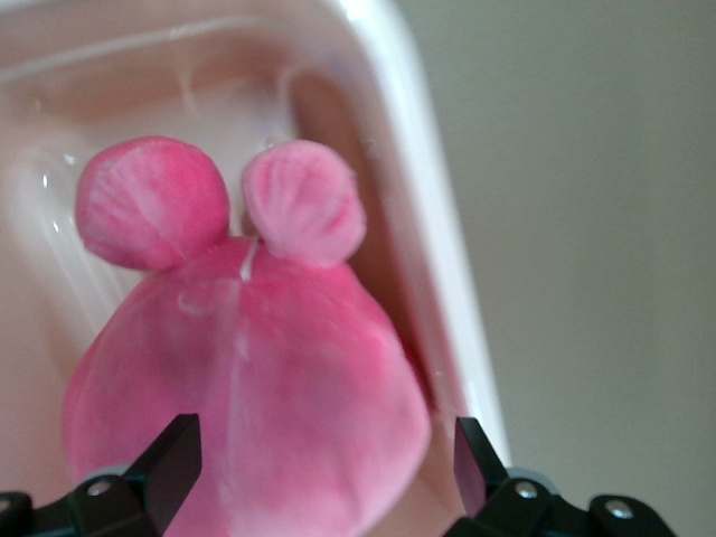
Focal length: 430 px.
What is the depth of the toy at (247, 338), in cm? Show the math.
Actual span ≈ 13.5 cm
Opposite edges: (99, 334), (400, 343)
Apparent span = sqrt((400 - 99)^2 + (343 - 334)^2) = 301 px
Depth = focal length * actual span / apparent span = 430 * 13.5 / 301 = 19.3 cm
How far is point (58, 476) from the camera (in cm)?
29.7
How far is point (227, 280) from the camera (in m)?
0.190
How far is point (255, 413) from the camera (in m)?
0.176
